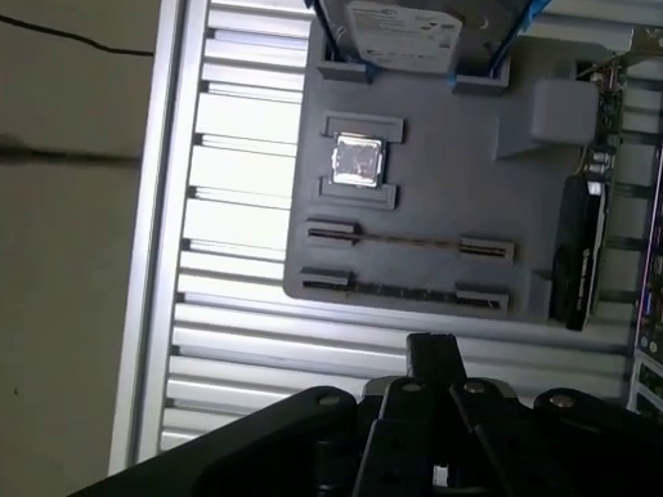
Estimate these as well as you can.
Query: How wide is the small silver chip @ (357, 155) where the fingers would close on it?
Result: 3.5 centimeters, roughly.
Query: Depth reading at the small silver chip @ (357, 155)?
Result: I'd say 35.4 centimeters.
